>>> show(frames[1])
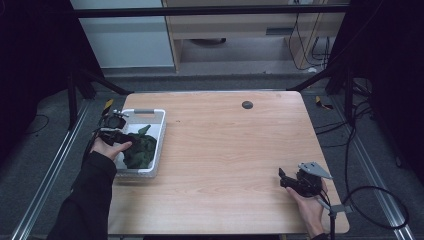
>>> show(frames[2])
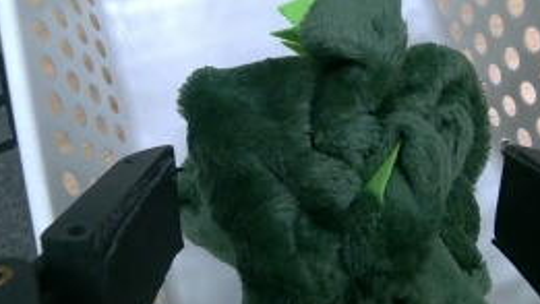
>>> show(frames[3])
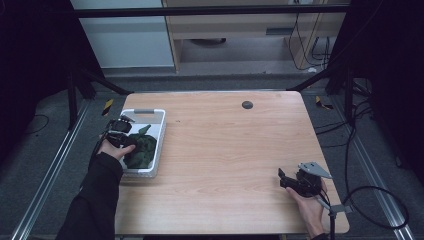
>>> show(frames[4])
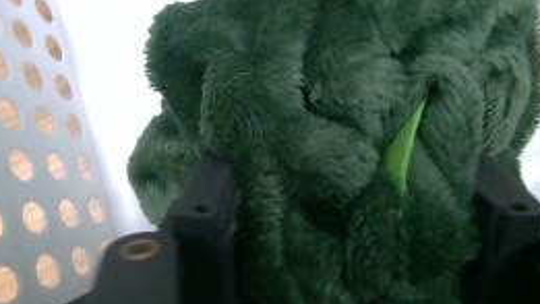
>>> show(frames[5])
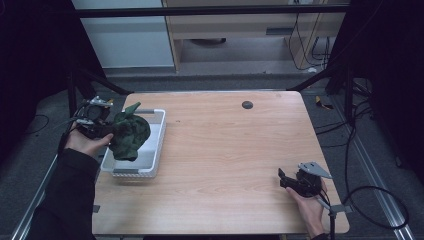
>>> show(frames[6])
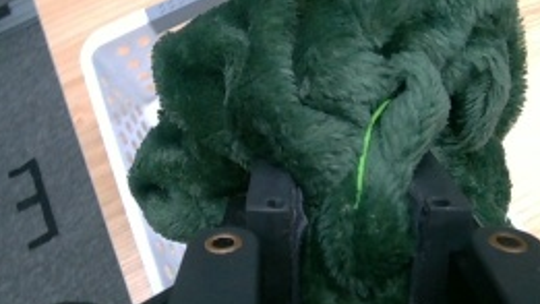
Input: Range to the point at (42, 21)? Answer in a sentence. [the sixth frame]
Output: The point at (42, 21) appears at a camera distance of 0.39 m.
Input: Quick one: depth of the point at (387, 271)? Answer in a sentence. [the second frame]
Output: The point at (387, 271) sits 0.11 m from the camera.
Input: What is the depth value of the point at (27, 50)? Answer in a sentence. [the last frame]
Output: Measured from the camera, the point at (27, 50) is 1.14 m away.
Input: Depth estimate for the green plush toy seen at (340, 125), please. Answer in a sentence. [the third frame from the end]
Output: The green plush toy seen at (340, 125) has a depth from the camera of 0.08 m.
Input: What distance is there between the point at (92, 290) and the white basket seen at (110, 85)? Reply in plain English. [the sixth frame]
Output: Straight-line distance, the point at (92, 290) to the white basket seen at (110, 85): 0.76 m.
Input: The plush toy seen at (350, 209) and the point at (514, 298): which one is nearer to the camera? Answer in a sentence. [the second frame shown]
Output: Between the plush toy seen at (350, 209) and the point at (514, 298), the one more in the foreground is the plush toy seen at (350, 209).
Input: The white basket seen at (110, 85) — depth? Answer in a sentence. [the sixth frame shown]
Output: Measured from the camera, the white basket seen at (110, 85) is 0.29 m away.
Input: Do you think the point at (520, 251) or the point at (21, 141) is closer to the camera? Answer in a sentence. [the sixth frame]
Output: When the point at (520, 251) and the point at (21, 141) are compared by distance to the camera, the closer is the point at (520, 251).
